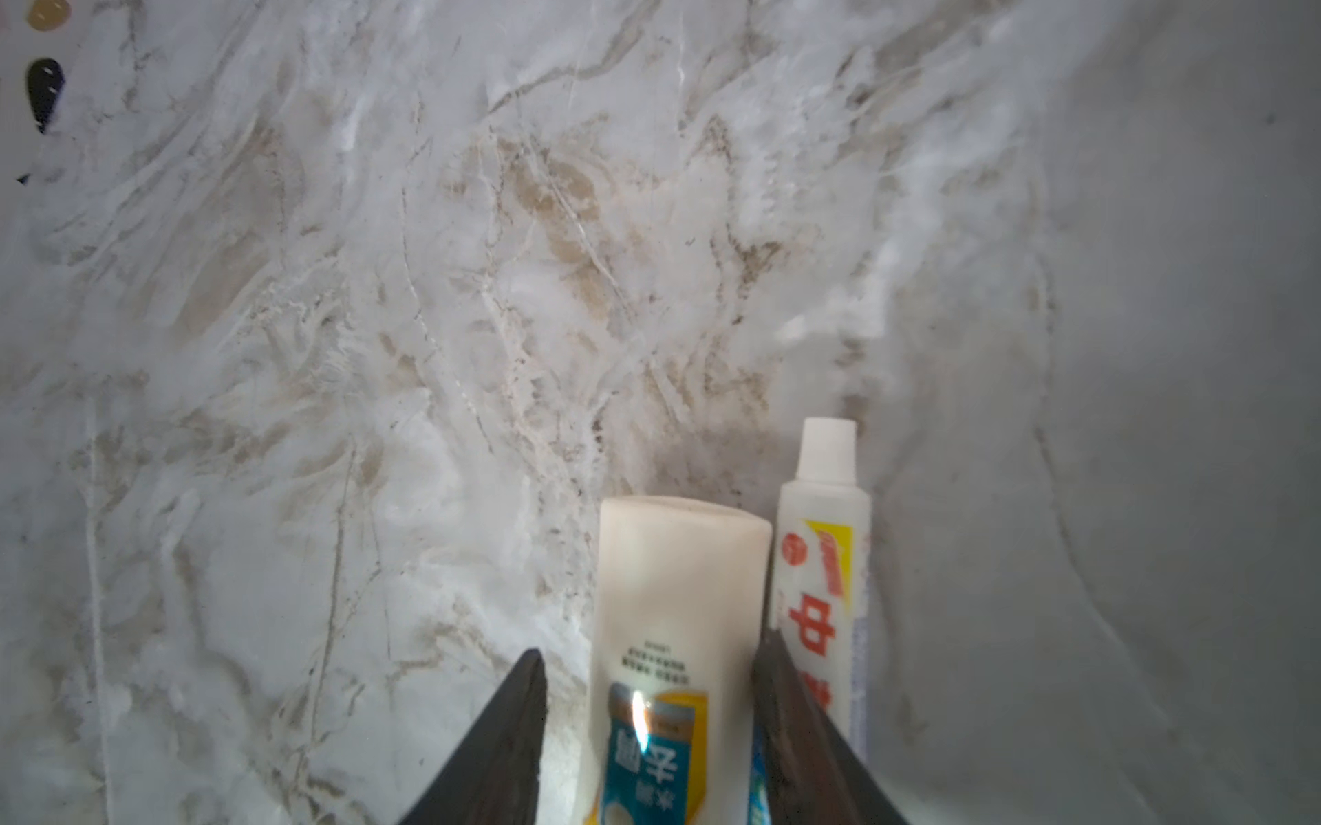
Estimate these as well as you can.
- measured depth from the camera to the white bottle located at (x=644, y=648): 8 centimeters
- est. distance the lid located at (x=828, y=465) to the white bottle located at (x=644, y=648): 6 centimeters
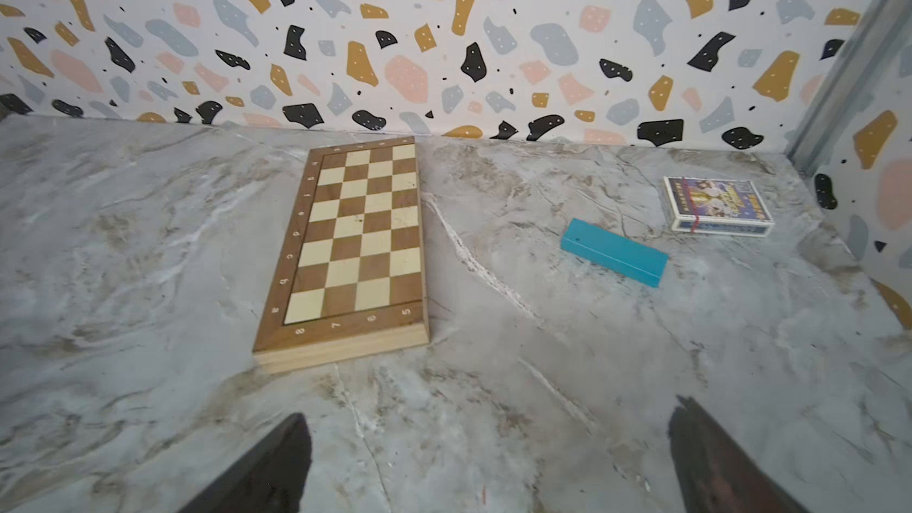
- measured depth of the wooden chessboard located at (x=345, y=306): 28 centimeters
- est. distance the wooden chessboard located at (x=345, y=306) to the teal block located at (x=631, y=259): 24 centimeters
